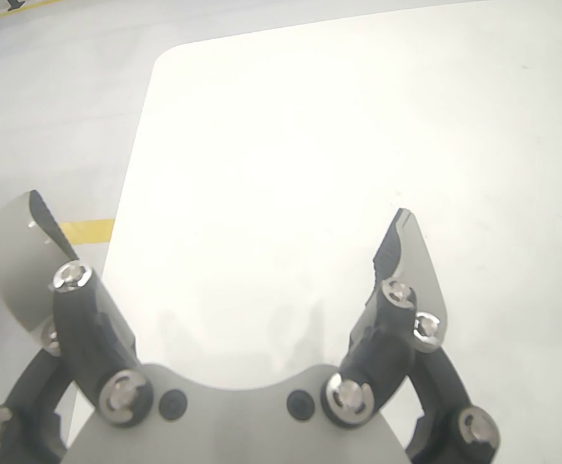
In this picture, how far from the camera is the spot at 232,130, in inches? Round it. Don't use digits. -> fifteen inches
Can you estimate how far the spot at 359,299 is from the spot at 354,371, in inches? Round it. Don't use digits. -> eight inches
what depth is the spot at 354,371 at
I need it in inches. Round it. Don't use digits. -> three inches
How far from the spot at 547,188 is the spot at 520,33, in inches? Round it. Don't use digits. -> twelve inches
